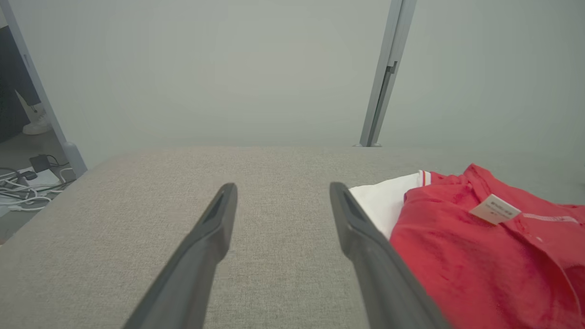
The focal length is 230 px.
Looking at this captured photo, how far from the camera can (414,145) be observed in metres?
0.845

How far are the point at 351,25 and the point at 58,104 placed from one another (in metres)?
0.890

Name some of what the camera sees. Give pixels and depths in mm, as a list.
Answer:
- garment (489, 257): 193 mm

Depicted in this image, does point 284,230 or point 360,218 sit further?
point 284,230

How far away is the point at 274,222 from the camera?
0.281 meters

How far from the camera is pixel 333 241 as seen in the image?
26.0 centimetres

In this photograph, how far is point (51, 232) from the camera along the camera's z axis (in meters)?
0.264

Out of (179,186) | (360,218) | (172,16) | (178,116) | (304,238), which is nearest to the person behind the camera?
(360,218)

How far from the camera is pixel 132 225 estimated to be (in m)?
0.272

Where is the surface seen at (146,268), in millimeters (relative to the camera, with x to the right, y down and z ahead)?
(-147, 104, 224)

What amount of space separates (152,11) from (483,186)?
0.778 m

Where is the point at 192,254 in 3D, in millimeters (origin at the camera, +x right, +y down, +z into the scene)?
(-30, 27, 69)

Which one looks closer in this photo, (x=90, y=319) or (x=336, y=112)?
(x=90, y=319)

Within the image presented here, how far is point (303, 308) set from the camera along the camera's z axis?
0.652 feet

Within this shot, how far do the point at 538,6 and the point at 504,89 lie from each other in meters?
0.235

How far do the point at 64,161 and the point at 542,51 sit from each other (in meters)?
1.941

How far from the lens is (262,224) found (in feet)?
0.912

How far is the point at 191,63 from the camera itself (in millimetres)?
652
